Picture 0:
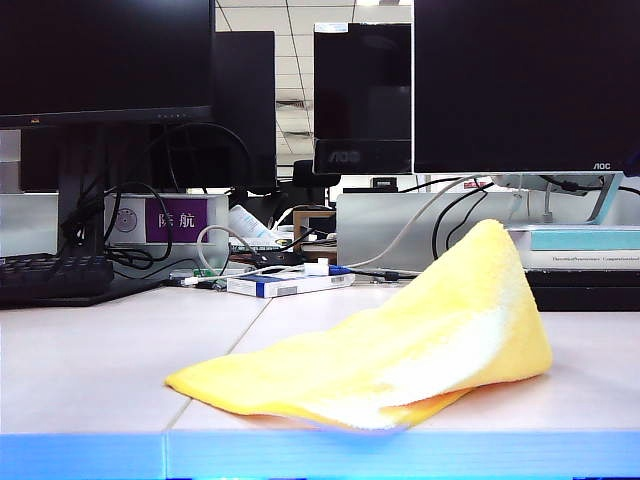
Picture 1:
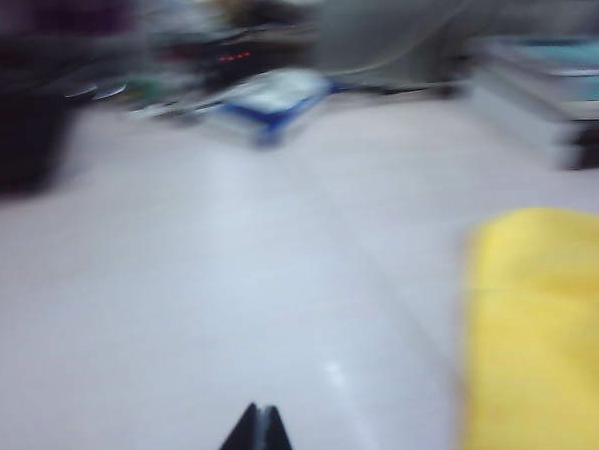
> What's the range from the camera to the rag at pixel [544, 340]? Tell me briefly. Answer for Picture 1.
I'd say 30.1 cm.
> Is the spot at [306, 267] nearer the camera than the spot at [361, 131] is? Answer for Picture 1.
yes
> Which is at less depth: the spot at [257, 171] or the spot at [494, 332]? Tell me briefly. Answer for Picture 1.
Closer: the spot at [494, 332]
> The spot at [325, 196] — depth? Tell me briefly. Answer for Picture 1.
I'd say 44.1 cm.
